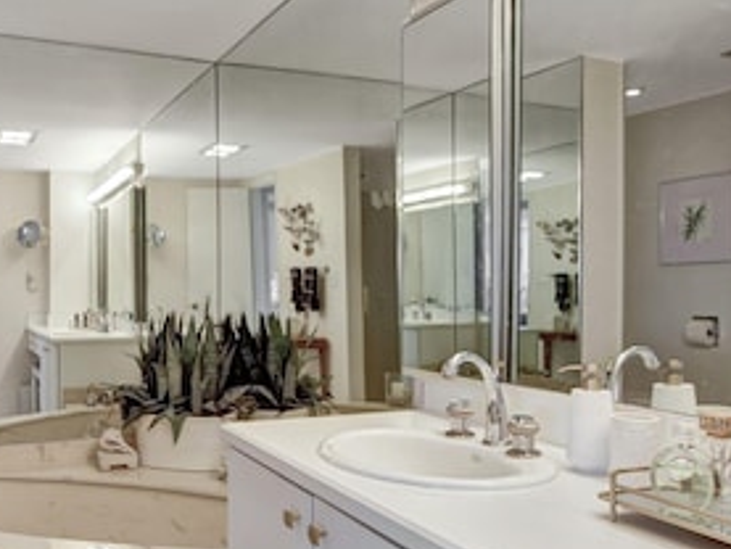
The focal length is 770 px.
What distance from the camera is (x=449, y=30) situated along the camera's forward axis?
6.98 ft

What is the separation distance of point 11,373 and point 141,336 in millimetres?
850

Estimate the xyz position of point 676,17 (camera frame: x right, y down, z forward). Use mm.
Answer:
(591, -495, 1531)

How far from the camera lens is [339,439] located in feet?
5.71

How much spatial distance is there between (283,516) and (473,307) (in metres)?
0.80

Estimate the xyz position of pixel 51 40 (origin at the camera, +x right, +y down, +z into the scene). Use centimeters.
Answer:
(-142, -105, 334)

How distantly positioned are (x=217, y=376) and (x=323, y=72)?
1367 mm

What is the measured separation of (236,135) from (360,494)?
9.14 ft

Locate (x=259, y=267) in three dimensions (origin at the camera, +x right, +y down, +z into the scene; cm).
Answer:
(-53, -3, 377)

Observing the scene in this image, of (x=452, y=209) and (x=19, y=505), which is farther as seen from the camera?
(x=19, y=505)

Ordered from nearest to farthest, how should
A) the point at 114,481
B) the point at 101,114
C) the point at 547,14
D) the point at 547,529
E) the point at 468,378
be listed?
the point at 547,529 < the point at 547,14 < the point at 468,378 < the point at 114,481 < the point at 101,114

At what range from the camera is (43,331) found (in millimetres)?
4330

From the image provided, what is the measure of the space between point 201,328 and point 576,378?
80.4 inches

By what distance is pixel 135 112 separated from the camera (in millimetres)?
4125

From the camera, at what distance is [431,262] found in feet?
7.59

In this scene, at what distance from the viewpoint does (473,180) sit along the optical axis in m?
2.09

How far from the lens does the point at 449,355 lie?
2.20 meters

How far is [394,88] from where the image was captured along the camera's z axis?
285cm

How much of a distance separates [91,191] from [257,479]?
12.3ft

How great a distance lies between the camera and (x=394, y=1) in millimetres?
2486

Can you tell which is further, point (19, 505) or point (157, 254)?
point (157, 254)

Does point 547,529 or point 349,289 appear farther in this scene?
point 349,289

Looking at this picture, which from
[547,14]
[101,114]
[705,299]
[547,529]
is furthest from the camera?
[101,114]
